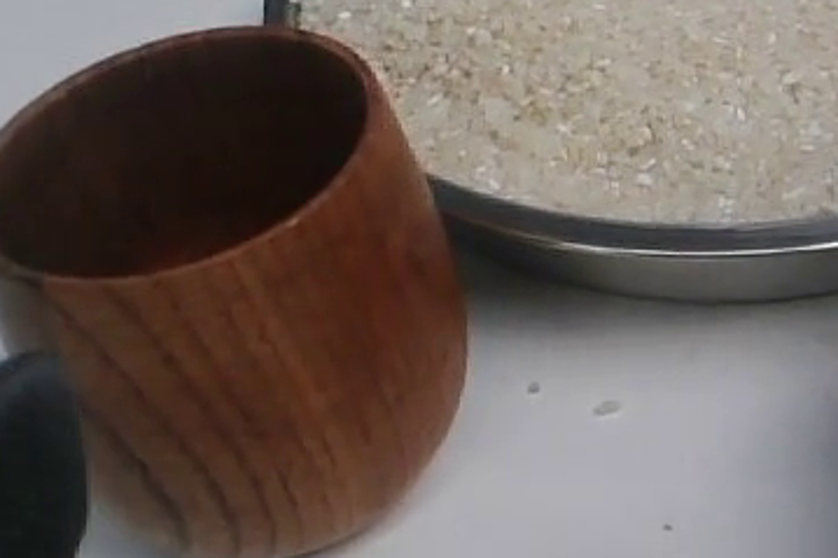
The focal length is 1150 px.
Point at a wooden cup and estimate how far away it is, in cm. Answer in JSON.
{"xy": [206, 222], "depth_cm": 22.5}
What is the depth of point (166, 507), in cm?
18.0
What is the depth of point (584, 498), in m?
0.214
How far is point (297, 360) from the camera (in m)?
0.170
